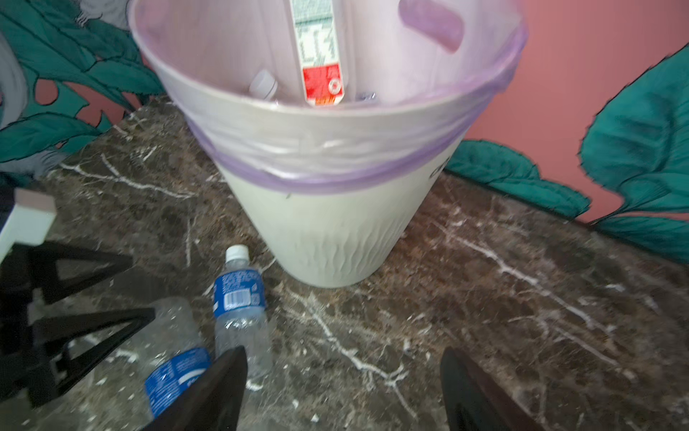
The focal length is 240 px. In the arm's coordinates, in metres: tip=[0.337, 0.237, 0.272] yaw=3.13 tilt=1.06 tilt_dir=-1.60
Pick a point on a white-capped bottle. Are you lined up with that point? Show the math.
White-capped bottle: at (240, 291)
Going straight down, the gripper lands at: (333, 385)
Gap right in the image: about -0.117 m
Gap up in the image: about 0.092 m
Image right, in the arm's axes = (cos(yaw), sin(yaw)) = (cos(3.13), sin(3.13)) = (-1.000, 0.012)
Image up, in the arm's axes = (-sin(yaw), cos(yaw)) = (-0.012, -1.000)
Move = gap right * image right + gap up * image up = -0.117 * (-1.000, 0.012) + 0.092 * (-0.012, -1.000) = (0.116, -0.093) m
Target = tip + move = (0.337, 0.237) + (0.116, -0.093) = (0.453, 0.144) m
Distance to move = sqrt(0.116^2 + (-0.093)^2) = 0.149 m
Lined up (within 0.02 m)? 0.149 >= 0.02, so no
